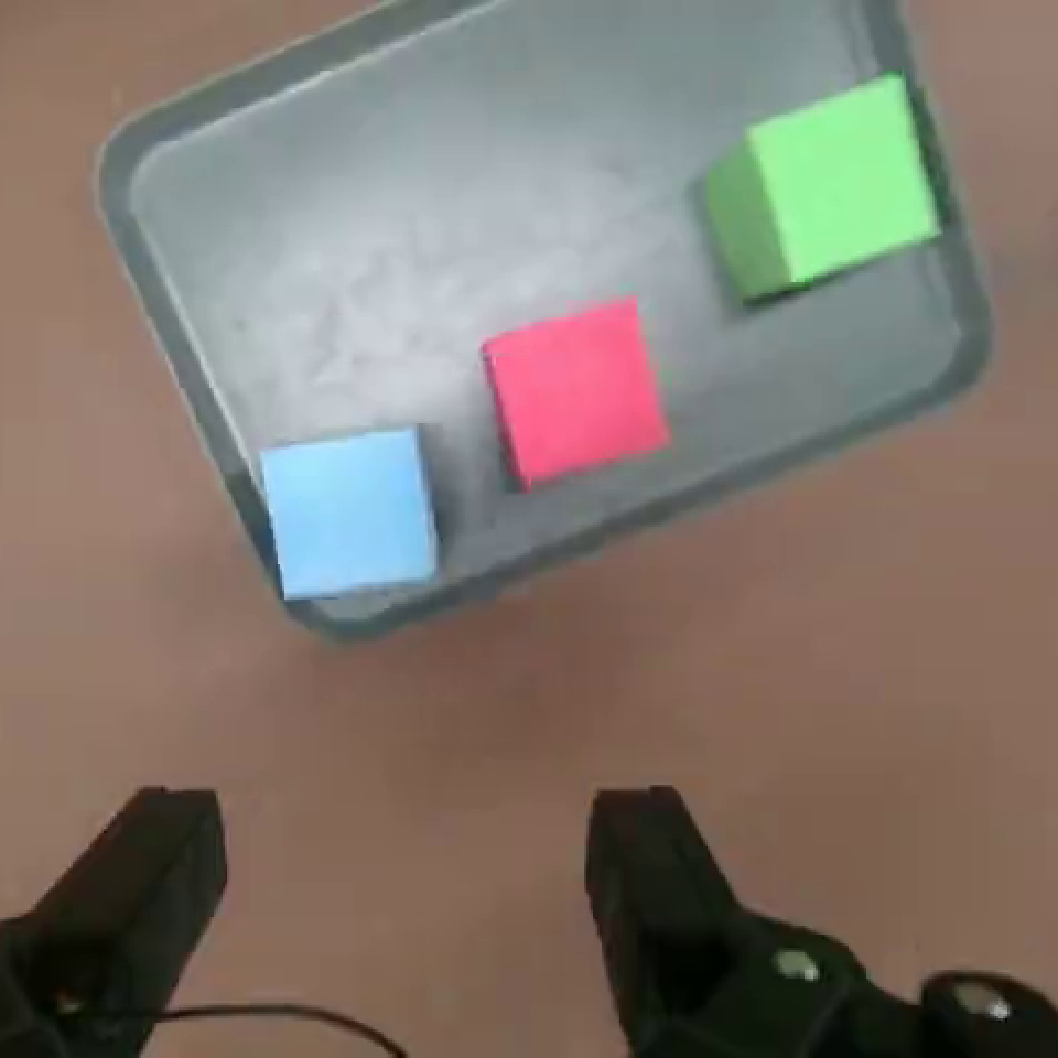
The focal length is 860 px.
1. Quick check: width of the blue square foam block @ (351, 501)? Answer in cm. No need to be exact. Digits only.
6
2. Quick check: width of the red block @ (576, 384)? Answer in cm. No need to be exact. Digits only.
6
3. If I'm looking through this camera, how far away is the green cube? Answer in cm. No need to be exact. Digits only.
32
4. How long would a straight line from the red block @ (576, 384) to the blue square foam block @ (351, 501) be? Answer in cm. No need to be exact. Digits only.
10
